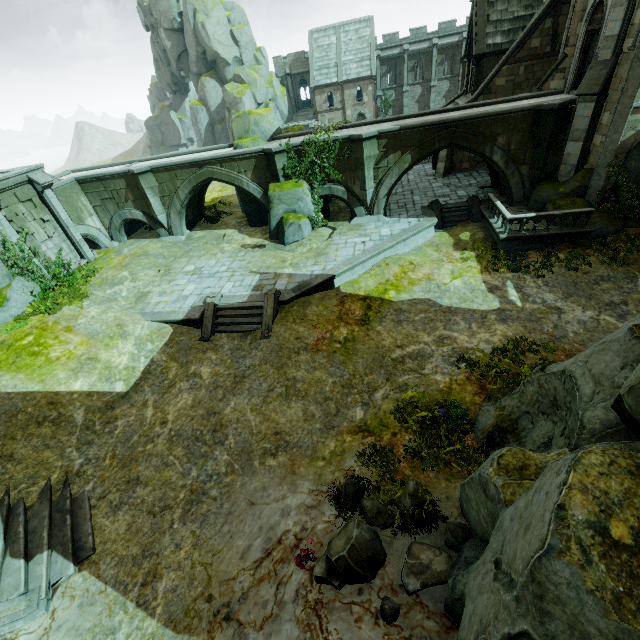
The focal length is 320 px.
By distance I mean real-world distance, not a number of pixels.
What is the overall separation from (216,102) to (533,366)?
172 feet

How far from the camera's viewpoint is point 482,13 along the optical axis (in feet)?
67.7

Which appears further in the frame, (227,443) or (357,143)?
(357,143)

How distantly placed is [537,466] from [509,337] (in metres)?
9.23

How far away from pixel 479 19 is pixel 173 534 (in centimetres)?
3145

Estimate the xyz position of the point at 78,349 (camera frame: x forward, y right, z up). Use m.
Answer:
(13.69, -10.33, -1.26)

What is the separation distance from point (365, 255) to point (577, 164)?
11.8m

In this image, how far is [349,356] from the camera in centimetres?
1301

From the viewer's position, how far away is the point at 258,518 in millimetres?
8461

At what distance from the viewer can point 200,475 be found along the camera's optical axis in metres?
10.0

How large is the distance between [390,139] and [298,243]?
25.1 ft

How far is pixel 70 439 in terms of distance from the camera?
11.0 meters

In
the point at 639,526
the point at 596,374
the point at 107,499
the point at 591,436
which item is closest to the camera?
the point at 639,526

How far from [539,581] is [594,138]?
21.7 meters

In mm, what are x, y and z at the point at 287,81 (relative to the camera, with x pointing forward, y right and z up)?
(47000, -4773, 35030)

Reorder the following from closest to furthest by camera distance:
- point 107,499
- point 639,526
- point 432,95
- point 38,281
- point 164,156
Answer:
point 639,526 < point 107,499 < point 38,281 < point 164,156 < point 432,95

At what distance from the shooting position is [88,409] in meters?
12.0

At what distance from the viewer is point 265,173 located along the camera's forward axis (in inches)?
781

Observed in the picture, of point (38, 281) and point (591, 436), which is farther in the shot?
point (38, 281)

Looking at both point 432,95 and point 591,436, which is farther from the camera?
point 432,95

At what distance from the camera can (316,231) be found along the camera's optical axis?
20.1 m

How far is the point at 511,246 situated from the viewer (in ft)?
54.2

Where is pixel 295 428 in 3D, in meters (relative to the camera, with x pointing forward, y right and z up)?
(11.00, -0.84, -3.73)
